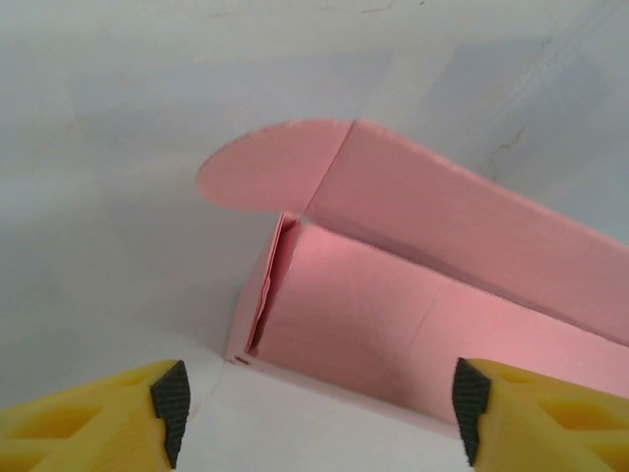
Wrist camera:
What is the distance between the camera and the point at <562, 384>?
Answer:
~0.074 m
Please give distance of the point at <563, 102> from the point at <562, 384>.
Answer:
~0.399 m
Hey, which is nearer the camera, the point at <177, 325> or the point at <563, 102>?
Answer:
the point at <177, 325>
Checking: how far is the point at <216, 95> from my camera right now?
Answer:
~0.255 m
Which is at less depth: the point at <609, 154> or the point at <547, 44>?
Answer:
the point at <609, 154>
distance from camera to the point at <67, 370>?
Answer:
~0.166 m
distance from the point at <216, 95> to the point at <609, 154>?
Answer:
~0.363 m
